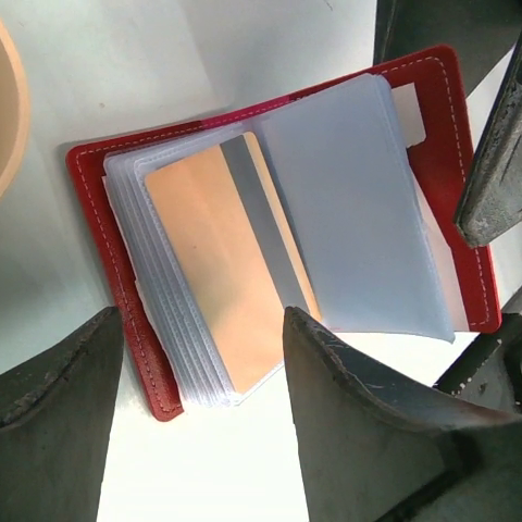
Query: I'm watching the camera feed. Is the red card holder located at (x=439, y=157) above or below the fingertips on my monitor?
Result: Above.
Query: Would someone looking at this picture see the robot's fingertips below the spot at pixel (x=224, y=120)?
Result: Yes.
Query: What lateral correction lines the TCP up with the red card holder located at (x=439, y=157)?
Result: Right by 3.1 in.
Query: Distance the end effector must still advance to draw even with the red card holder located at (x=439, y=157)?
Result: 1.7 in.
